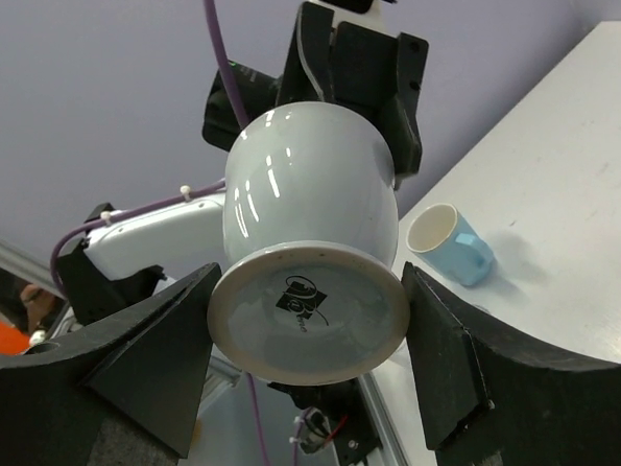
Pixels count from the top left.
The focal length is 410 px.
Measured from the camera, the farther of the point at (333, 348) and the point at (124, 95) is the point at (124, 95).
The point at (206, 226) sits 413mm from the camera.
Between the point at (174, 105) and the point at (132, 321), the one that comes first in depth is the point at (132, 321).
